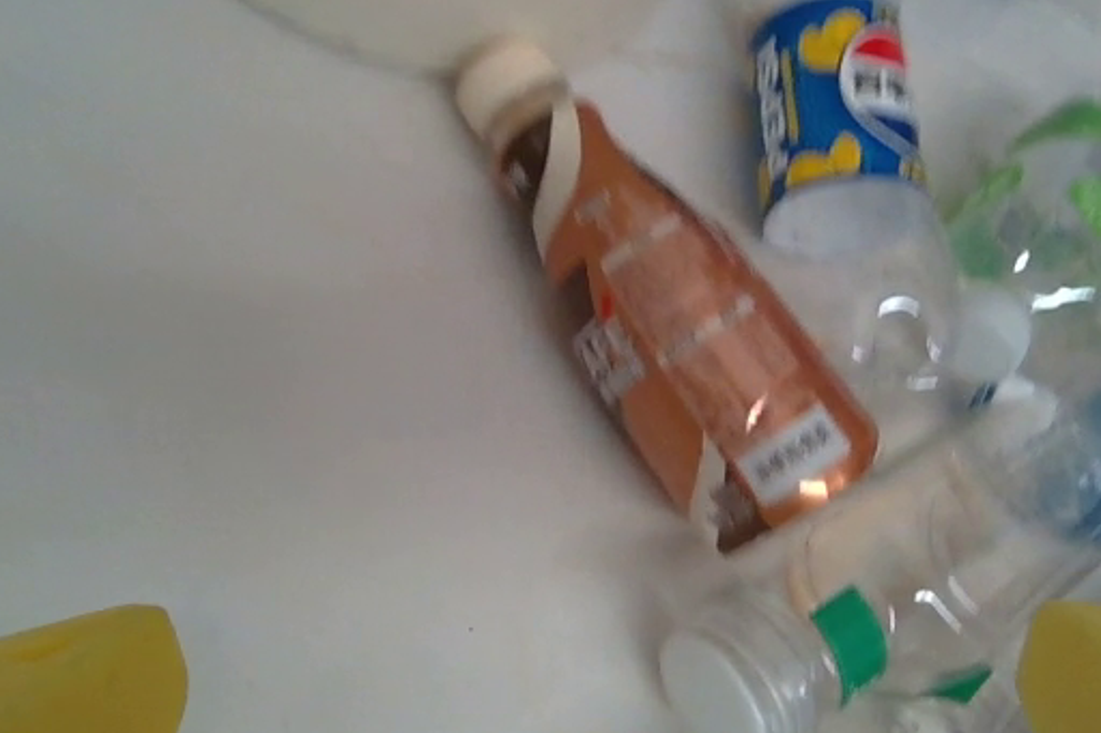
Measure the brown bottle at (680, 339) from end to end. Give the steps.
Real span ≈ 16.7 cm
Endpoints: (472, 61), (809, 510)
Apparent span = √((809 − 472)² + (510 − 61)²) = 561 px
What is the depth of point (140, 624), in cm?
8.9
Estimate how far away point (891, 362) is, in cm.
28.5
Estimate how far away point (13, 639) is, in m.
0.081
